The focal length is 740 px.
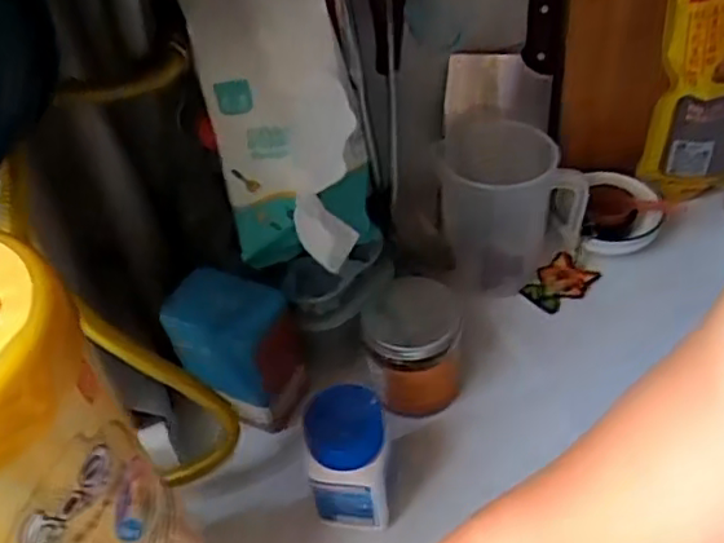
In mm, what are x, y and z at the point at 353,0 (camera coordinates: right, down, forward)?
(-6, -191, 523)

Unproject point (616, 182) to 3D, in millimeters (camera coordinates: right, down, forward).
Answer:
(274, -96, 803)

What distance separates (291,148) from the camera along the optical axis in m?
0.53

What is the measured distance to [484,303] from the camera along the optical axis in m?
0.73

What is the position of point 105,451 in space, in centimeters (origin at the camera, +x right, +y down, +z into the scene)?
(-11.2, 7.9, 32.4)

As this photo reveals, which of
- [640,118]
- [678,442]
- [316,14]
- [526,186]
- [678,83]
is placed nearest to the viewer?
[678,442]

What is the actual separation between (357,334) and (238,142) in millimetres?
237

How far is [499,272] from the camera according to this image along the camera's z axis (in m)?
0.74

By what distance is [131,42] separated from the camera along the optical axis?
46.0 centimetres

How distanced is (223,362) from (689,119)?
0.51 metres

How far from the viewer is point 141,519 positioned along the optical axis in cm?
36.4

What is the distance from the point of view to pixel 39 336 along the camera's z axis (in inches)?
10.99

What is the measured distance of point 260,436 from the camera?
2.166 feet

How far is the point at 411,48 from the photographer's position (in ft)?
2.20

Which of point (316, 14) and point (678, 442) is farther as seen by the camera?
point (316, 14)

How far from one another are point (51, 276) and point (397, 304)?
378 millimetres

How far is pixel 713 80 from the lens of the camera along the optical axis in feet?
2.32

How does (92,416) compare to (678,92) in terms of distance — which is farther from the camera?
(678,92)

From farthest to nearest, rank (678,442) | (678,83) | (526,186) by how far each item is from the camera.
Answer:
(678,83) → (526,186) → (678,442)

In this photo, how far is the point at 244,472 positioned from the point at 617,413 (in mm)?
389

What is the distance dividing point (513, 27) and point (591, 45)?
7.9cm

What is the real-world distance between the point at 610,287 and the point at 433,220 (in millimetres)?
188

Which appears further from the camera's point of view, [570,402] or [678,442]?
[570,402]
